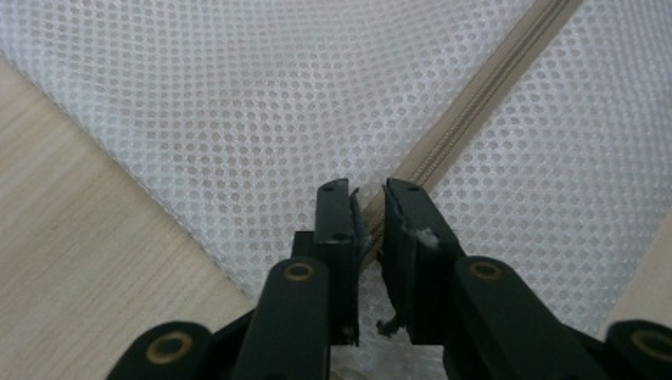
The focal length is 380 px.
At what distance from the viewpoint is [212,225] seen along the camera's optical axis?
100 millimetres

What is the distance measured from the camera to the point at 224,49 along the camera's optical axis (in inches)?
4.77

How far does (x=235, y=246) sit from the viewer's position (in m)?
0.098

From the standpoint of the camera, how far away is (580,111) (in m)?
0.115

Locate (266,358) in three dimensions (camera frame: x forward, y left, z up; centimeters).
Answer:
(5.0, 0.9, -2.2)

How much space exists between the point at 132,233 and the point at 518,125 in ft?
0.399

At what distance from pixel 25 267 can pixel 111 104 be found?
0.180 ft

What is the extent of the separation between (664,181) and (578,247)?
56 millimetres

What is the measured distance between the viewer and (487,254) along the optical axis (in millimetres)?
101

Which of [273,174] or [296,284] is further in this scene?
[273,174]

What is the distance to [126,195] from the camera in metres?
0.119

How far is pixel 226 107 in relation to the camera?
0.366ft

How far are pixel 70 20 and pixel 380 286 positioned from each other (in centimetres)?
14.3

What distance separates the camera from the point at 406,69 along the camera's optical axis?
11.9 centimetres

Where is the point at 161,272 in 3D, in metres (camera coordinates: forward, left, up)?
(0.114, 0.052, -0.025)

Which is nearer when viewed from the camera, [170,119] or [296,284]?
[296,284]

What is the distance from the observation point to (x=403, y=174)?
0.343ft

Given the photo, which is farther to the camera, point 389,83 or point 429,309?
point 389,83

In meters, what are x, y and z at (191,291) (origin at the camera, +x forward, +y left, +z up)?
(0.113, 0.043, -0.030)

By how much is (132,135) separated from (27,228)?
0.155 feet

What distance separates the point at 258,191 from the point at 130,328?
0.055m
